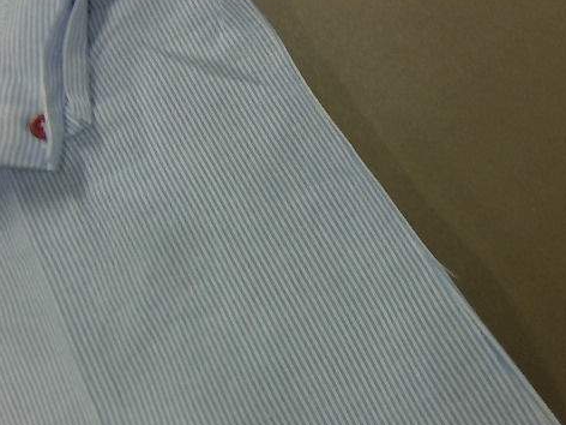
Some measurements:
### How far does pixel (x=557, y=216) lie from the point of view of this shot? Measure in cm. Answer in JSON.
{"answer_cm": 19.9}

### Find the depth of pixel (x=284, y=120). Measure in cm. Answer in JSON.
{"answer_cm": 22.8}

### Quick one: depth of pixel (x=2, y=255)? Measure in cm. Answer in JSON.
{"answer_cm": 23.9}

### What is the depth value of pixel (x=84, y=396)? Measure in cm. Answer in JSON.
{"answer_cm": 21.8}

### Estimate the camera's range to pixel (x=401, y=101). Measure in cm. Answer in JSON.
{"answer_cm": 22.1}

